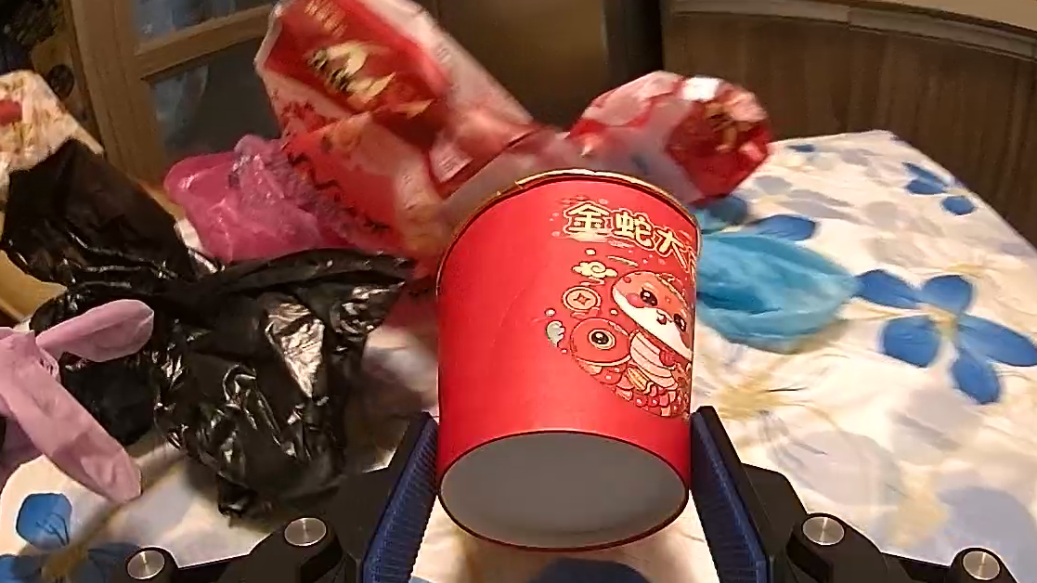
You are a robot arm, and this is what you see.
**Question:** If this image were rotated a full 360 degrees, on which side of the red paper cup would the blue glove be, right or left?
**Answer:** Right.

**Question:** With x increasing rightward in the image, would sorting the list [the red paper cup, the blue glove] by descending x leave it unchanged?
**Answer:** No.

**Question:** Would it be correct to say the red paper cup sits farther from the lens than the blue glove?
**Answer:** No.

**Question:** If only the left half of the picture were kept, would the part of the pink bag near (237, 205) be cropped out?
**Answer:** No.

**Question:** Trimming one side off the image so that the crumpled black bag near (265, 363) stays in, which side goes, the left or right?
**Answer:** Right.

